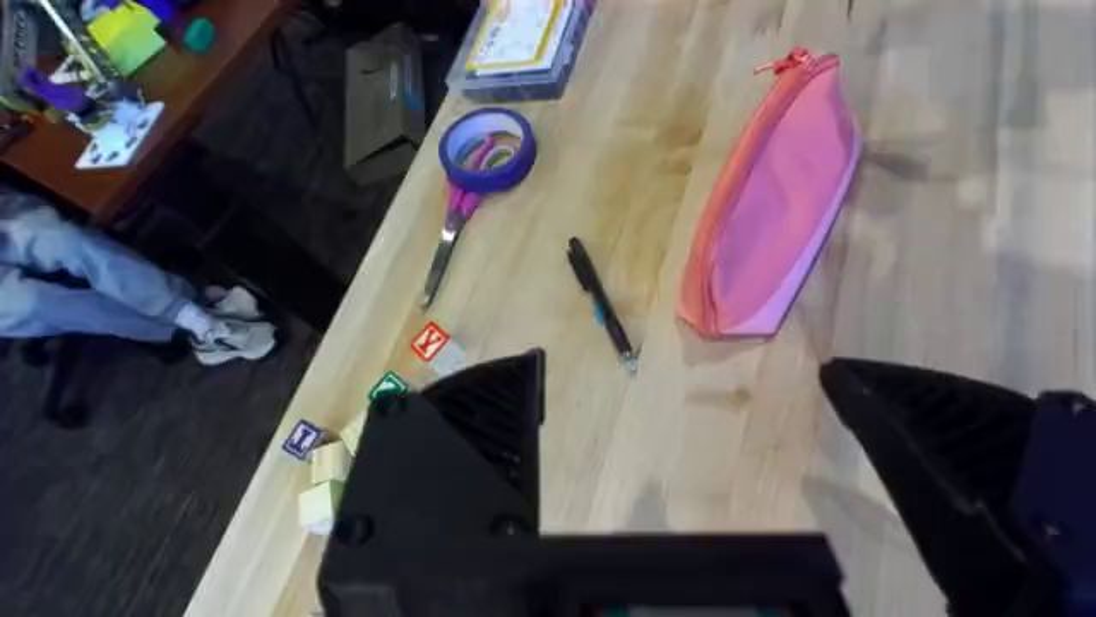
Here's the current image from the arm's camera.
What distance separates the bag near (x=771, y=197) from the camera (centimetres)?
43.0 cm

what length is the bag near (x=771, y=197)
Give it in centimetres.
22.5 cm

